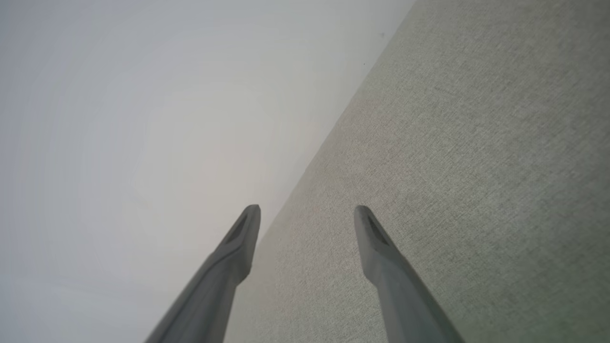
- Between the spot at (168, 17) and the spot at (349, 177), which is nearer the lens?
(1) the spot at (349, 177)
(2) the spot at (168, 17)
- (1) the spot at (349, 177)
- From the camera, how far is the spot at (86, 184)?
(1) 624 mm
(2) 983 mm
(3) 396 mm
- (1) 624 mm
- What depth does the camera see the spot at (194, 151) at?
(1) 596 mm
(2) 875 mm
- (1) 596 mm
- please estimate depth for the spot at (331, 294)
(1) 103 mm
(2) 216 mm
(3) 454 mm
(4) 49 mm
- (2) 216 mm
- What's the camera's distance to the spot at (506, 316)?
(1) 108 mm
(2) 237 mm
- (1) 108 mm
